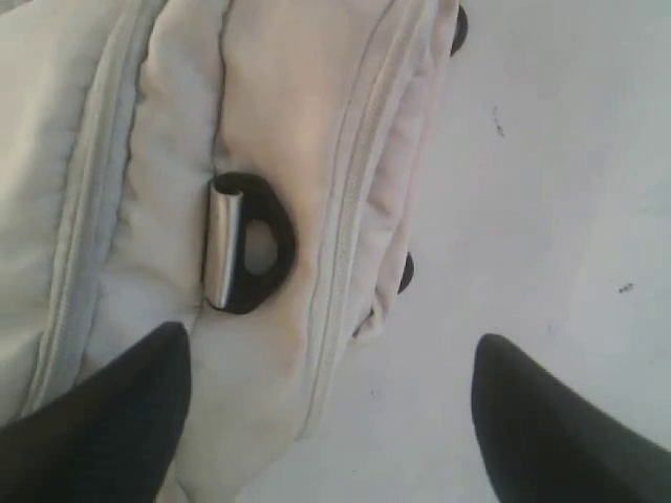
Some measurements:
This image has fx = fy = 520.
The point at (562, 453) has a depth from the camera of 8 centimetres.
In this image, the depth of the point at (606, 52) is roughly 25 centimetres.
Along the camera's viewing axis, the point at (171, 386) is 11 centimetres out.
